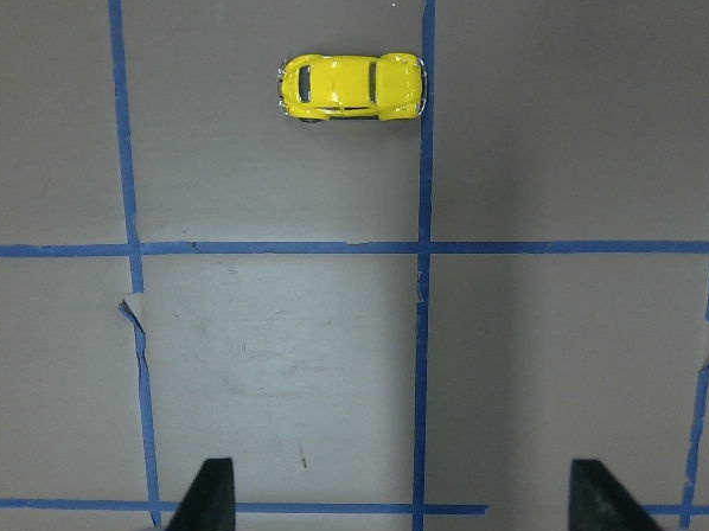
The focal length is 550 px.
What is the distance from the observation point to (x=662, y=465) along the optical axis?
0.486 meters

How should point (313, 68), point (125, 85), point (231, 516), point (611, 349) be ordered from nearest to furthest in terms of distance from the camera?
point (231, 516) < point (313, 68) < point (125, 85) < point (611, 349)

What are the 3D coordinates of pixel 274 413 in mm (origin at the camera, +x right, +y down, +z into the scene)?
(-71, 131, 484)

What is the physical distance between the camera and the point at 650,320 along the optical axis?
46.1 centimetres

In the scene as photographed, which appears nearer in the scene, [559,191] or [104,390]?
[559,191]

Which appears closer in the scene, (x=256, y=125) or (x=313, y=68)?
(x=313, y=68)

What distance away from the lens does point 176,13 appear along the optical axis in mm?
425

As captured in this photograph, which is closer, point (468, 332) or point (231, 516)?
point (231, 516)

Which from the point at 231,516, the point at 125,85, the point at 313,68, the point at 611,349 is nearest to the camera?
the point at 231,516

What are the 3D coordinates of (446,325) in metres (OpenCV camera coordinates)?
(0.078, 0.051, 0.466)

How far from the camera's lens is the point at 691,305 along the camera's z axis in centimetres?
45.8

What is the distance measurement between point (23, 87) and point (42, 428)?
0.295 m

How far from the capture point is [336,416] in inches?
19.03

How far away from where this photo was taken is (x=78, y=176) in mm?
450

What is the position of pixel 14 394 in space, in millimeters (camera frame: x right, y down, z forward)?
(-302, 115, 487)

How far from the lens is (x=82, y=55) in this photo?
0.432m

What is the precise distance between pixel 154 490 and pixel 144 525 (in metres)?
0.039

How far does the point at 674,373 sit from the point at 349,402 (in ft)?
0.925

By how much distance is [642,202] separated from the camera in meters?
0.444

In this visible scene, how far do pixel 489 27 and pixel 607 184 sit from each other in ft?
0.511

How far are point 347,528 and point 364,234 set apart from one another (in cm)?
27.3

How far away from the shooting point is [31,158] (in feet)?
1.468

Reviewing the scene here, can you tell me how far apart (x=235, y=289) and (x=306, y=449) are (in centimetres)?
15.8
